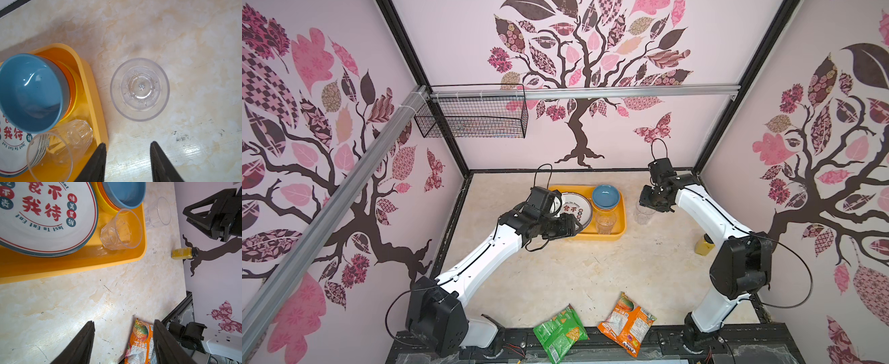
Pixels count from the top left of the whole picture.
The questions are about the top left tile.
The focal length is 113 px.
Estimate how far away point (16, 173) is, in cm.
24.7
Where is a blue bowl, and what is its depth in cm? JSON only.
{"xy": [30, 92], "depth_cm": 20.8}
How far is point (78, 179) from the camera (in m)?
0.060
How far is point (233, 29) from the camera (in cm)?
21.5
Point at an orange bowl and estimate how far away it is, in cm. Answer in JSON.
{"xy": [70, 79], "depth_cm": 19.4}
